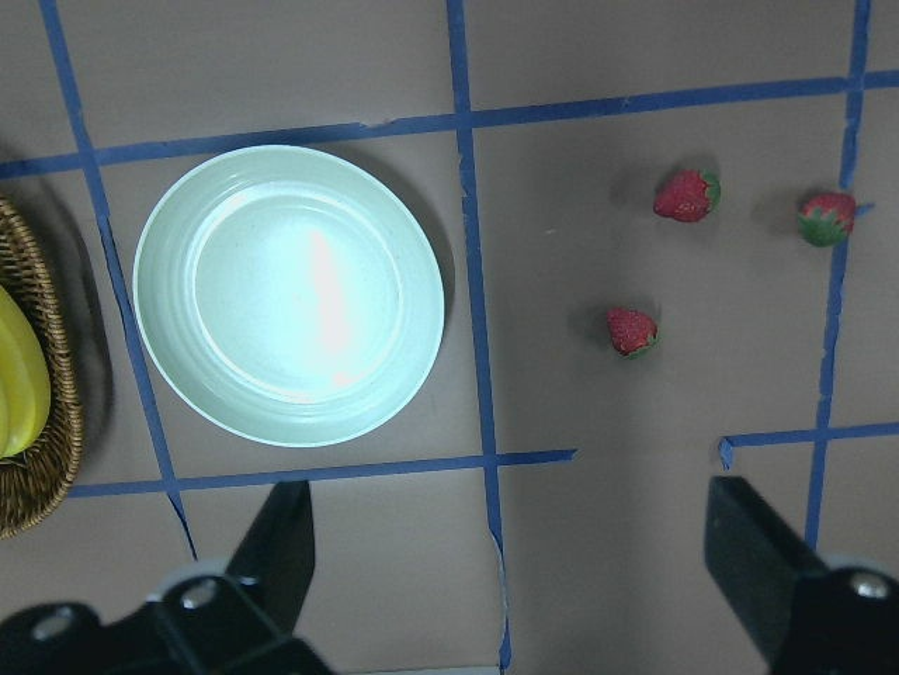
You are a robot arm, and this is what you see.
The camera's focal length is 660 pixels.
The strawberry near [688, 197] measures 0.036 meters across.
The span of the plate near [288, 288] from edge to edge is 0.196 meters.
